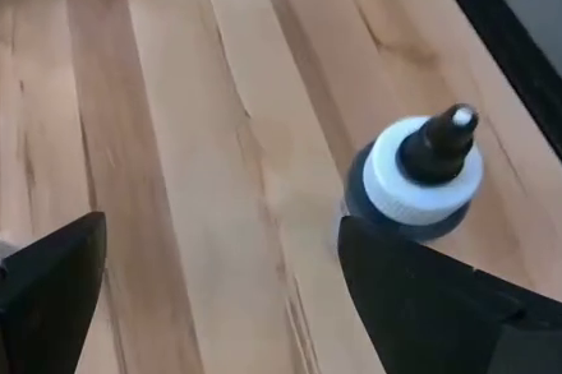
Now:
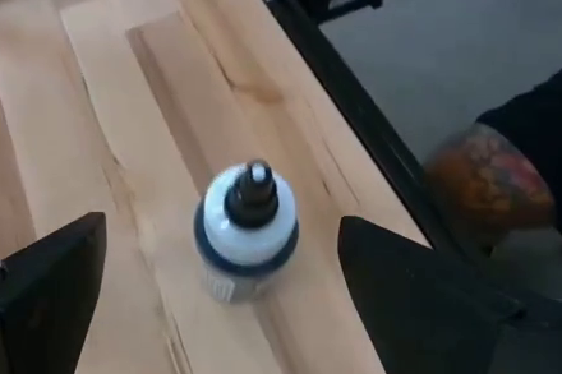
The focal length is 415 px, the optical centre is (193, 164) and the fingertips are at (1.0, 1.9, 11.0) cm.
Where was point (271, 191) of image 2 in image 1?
[469, 140]
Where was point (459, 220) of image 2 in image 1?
out of view
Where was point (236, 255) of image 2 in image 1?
[401, 213]
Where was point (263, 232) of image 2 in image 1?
[441, 190]
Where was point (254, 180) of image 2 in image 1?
[455, 125]
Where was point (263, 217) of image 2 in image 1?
[450, 171]
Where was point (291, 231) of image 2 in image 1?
[472, 193]
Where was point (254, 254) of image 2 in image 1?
[423, 214]
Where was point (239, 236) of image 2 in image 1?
[409, 192]
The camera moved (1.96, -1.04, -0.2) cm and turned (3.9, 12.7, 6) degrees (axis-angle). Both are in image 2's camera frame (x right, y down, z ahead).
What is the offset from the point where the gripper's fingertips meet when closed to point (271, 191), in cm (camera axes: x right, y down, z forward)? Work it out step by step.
Match in image 1: (469, 140)
Lens distortion: small
Corrected for the turn = (469, 140) rotated by (-3.9, -12.7, -6) degrees = (349, 148)
Shift in x = 349 - 271 = 78 px
Pixels from centre = 349 - 193 = 156 px
Depth = (focal length * move right - pixels from centre * move ahead) / shift = (415 * 1.96 - 156 * (-0.2)) / 78 = (813.4 - (-31.2)) / 78 = 844.6 / 78 = 10.8 cm
Right of the camera = (x - centre x) * depth / focal length = (271 - 193) * 10.8 / 415 = 2.0 cm
Down from the camera = (y - centre y) * depth / focal length = (191 - 164) * 10.8 / 415 = 0.7 cm
Offset = (right, down, depth) - fingertips = (2.0, 0.7, 10.8) - (1.0, 1.9, 11.0) = (1.0, -1.2, -0.2) cm
Between the fingers? maybe
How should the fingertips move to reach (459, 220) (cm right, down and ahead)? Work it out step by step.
Match in image 1: out of view, so can't triangulate
Depth ≈ 20.8 cm
Right of the camera ≈ 13.5 cm
Down from the camera ≈ 2.8 cm
Offset = (right, down, depth) - fingertips = (13.5, 2.8, 20.8) - (1.0, 1.9, 11.0) = (12.5, 0.9, 9.8) cm
Between the fingers? no
